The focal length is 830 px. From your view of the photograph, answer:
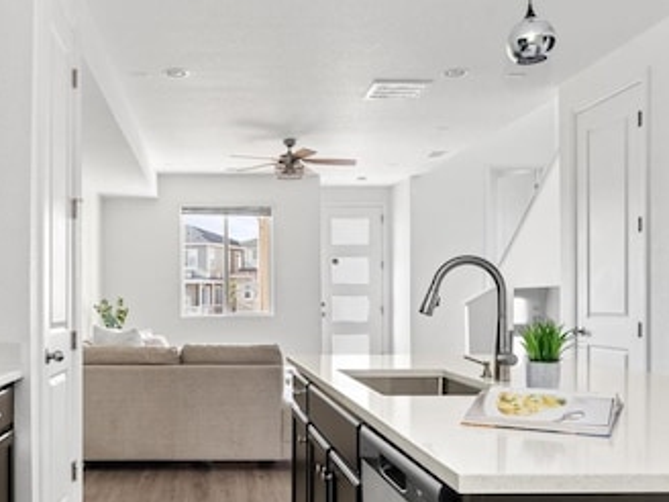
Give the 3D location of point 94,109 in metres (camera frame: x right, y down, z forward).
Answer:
(-1.48, -0.88, 5.05)

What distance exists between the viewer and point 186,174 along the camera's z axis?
9.41 metres

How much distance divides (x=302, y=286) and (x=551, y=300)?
3.32 metres

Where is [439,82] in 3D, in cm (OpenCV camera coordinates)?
(67, -110, 574)

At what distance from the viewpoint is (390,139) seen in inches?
300

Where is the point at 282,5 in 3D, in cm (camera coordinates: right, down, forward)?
(-27, -119, 414)

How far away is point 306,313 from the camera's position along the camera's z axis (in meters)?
9.54

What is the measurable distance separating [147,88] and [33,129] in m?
2.84

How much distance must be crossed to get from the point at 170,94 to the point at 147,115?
691 millimetres

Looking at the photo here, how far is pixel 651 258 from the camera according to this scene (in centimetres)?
480

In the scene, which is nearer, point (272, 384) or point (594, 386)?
point (594, 386)

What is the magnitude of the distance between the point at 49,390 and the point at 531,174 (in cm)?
756

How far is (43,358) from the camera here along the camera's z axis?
9.39 feet

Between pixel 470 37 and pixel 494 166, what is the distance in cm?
489

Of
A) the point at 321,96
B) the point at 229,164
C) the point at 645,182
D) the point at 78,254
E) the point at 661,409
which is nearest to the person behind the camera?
the point at 661,409

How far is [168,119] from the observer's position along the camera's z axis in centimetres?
654

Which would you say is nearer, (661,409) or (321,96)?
(661,409)

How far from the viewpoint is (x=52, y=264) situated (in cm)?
309

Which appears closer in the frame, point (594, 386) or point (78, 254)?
point (594, 386)

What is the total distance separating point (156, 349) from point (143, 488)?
3.21ft

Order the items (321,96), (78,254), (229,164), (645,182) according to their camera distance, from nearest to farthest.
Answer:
(78,254), (645,182), (321,96), (229,164)

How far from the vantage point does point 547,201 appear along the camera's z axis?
267 inches

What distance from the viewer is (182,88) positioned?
5624mm
